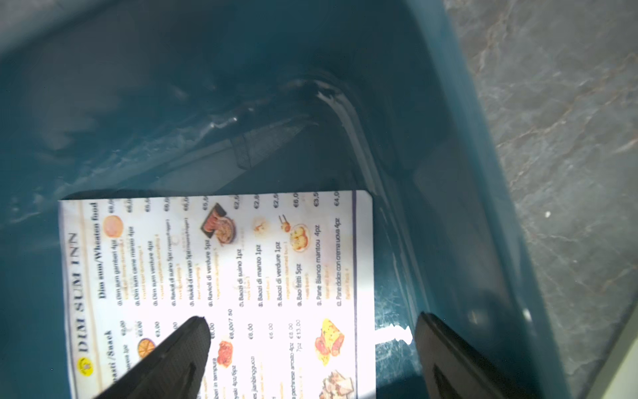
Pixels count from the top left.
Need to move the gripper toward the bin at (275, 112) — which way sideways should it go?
left

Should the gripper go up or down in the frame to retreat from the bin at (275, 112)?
down

